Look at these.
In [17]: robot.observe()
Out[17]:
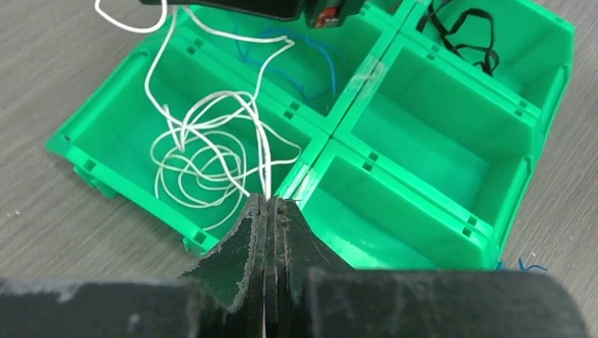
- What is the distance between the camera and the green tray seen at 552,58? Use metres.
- 0.454 m
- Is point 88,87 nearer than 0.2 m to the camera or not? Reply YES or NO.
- NO
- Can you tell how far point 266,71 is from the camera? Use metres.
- 0.425 m
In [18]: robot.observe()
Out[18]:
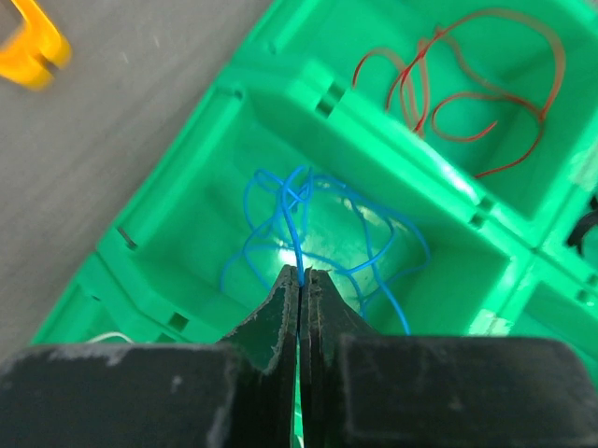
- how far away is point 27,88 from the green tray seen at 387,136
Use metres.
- 0.207 m
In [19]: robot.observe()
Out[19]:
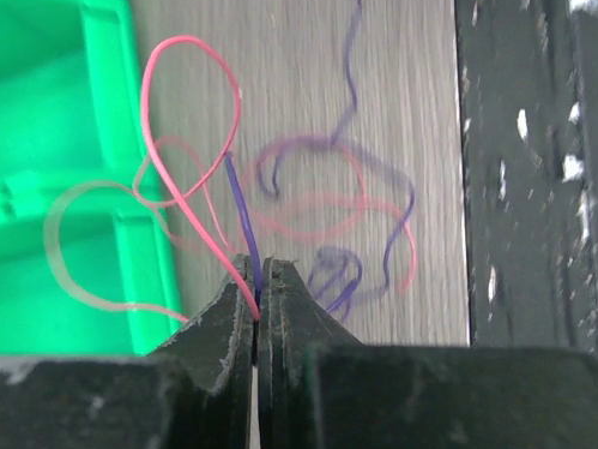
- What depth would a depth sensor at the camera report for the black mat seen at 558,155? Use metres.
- 0.282 m
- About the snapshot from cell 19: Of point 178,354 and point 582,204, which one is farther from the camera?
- point 582,204
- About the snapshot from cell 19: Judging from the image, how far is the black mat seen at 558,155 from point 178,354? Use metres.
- 0.264 m
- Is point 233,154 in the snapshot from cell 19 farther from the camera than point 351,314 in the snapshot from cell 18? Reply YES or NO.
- YES
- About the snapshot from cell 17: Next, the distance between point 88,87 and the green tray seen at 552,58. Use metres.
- 0.456 m
